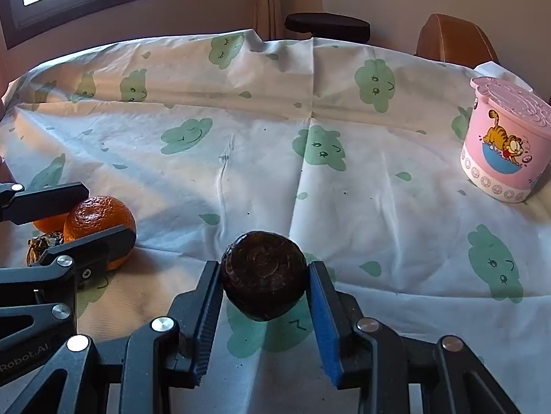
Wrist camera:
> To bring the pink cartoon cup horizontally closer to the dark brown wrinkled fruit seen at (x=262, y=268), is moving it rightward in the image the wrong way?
Yes
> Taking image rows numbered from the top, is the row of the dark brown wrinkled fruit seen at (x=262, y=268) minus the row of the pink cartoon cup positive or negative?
Positive
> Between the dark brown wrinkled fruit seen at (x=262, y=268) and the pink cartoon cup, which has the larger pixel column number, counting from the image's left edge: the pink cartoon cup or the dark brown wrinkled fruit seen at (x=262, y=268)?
The pink cartoon cup
